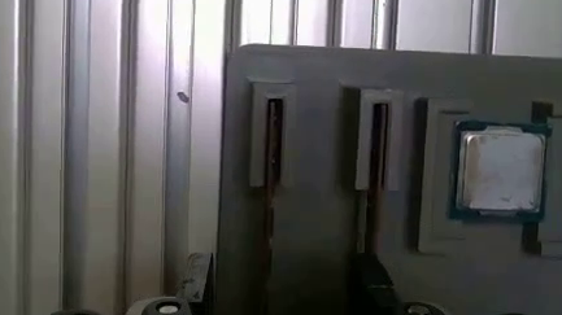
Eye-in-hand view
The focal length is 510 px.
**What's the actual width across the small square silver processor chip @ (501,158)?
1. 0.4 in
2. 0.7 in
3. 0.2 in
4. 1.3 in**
4

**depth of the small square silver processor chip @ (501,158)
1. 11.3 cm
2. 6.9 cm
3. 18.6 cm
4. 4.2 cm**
3

